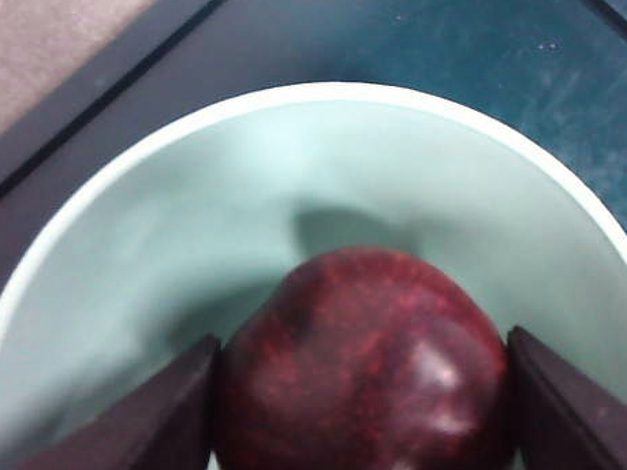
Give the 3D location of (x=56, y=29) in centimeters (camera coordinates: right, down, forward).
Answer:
(-7.1, -5.7, 17.6)

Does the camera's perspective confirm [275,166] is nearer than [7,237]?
Yes

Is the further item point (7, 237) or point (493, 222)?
point (7, 237)

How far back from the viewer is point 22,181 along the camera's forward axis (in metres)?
0.168

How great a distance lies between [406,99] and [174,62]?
8.4 cm

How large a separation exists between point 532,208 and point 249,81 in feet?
0.294

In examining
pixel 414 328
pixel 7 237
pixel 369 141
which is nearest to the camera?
pixel 414 328

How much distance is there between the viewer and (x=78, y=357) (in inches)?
5.04

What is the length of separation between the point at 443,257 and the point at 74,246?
8.1 centimetres

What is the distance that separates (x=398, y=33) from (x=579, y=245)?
0.091 m

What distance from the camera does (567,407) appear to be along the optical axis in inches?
3.47

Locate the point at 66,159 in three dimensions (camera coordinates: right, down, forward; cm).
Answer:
(-6.4, -2.0, 16.8)

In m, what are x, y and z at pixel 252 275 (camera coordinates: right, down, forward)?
(-0.015, 0.010, 0.160)

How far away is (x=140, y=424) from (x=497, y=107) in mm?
130

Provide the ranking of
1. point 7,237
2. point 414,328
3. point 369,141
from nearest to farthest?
point 414,328
point 369,141
point 7,237

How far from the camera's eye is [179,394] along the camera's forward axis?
0.328ft

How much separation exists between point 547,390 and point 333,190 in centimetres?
6.8

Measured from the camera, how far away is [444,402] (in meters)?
0.095

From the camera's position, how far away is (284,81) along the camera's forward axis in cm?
17.4

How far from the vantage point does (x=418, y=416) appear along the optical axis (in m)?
0.094

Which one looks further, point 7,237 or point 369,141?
point 7,237

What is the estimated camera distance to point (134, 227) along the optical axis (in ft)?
0.422

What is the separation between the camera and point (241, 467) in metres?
0.101
